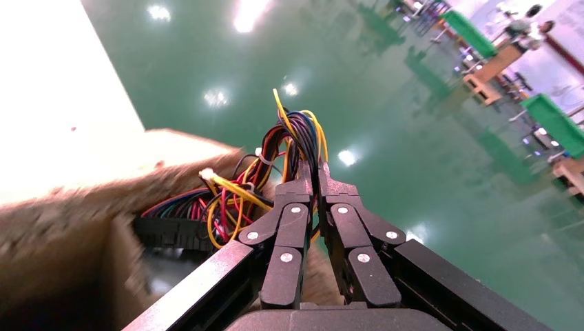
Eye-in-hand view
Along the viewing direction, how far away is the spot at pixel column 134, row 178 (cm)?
Depth: 19.0 cm.
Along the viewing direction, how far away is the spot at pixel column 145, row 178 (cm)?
Estimated at 19.5 cm.
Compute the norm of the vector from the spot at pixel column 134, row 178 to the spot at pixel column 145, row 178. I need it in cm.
It comes to 0.7 cm.
